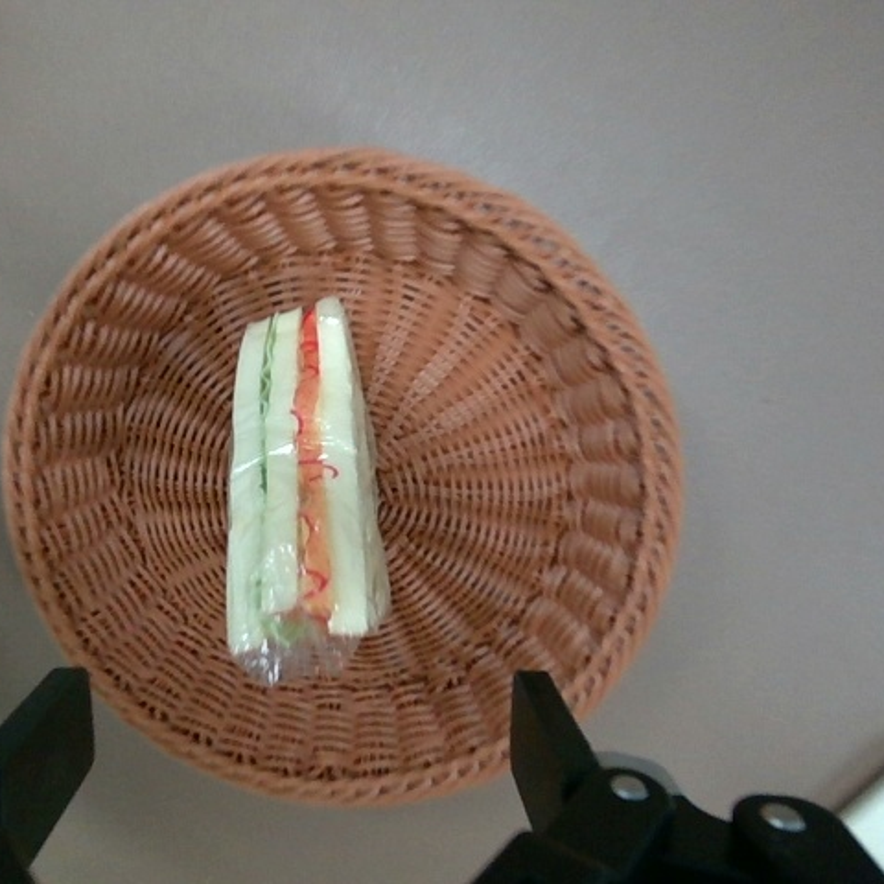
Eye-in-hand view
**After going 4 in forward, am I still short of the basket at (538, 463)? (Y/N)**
Y

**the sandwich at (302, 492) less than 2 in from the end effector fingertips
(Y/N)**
N

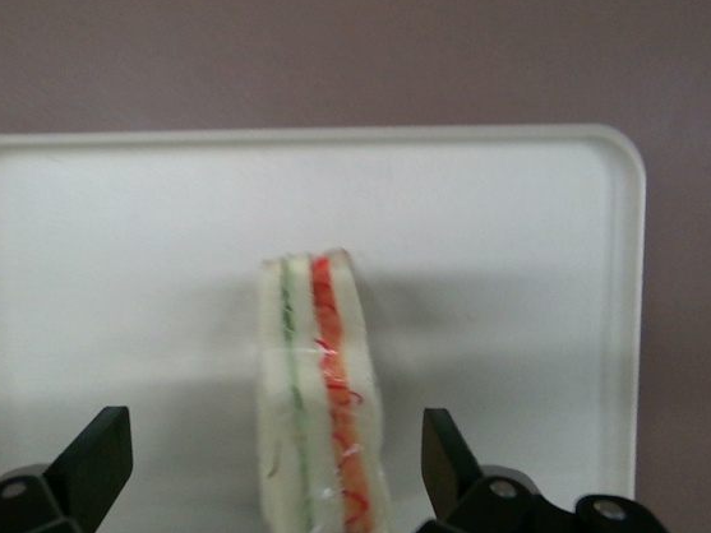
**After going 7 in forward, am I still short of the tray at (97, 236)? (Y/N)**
N

